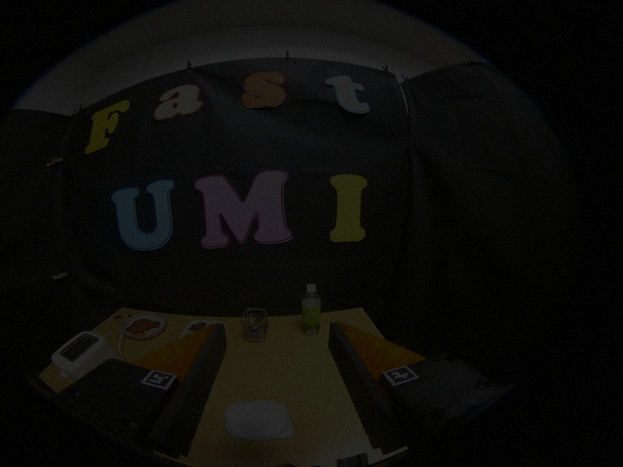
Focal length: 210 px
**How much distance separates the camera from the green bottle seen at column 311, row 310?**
Approx. 24.3 in.

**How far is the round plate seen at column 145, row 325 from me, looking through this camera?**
Approx. 22.6 in.

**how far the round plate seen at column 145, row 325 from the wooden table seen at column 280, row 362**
Approx. 22.7 in.

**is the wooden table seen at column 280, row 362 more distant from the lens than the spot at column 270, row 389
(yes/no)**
Yes.

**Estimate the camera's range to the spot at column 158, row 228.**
Approx. 27.7 in.

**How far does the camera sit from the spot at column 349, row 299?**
Approx. 37.2 in.

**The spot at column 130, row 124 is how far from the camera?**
Approx. 23.2 in.

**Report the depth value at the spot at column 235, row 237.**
Approx. 30.7 in.

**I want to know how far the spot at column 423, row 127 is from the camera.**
Approx. 33.1 in.

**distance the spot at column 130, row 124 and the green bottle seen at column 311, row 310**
Approx. 47.8 in.

